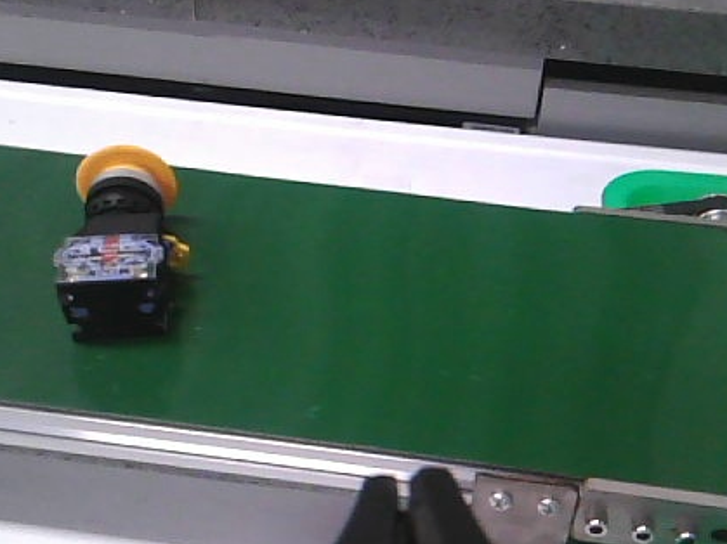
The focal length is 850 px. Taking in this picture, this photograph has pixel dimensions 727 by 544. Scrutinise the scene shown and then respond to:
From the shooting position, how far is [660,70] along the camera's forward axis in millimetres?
523

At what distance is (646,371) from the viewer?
303 millimetres

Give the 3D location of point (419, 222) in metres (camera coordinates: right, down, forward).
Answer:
(0.024, -0.021, 0.371)

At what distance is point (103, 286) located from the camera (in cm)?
29.7

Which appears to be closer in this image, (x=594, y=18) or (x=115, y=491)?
(x=115, y=491)

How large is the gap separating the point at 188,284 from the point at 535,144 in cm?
29.2

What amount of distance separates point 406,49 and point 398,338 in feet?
0.91

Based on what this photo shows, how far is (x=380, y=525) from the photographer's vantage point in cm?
9.4

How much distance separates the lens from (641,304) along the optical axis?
332 millimetres

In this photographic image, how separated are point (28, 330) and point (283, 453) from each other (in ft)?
0.36

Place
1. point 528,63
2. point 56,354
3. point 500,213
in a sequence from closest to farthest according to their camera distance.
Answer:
1. point 56,354
2. point 500,213
3. point 528,63

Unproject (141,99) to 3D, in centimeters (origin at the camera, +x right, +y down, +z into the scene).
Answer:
(-14.7, -11.4, 58.3)

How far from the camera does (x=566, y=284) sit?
0.34 m

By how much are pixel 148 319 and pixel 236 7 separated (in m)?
0.29

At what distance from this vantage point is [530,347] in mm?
312

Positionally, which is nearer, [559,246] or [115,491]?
[115,491]

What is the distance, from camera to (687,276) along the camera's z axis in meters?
0.34

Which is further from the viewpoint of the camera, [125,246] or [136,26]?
[136,26]

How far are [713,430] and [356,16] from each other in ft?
1.13

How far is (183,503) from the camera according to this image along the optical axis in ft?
1.03

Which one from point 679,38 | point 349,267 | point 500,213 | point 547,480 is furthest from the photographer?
point 679,38

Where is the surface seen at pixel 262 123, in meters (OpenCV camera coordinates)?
(-0.065, -0.096, 0.563)

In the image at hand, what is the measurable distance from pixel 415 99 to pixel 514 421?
324mm
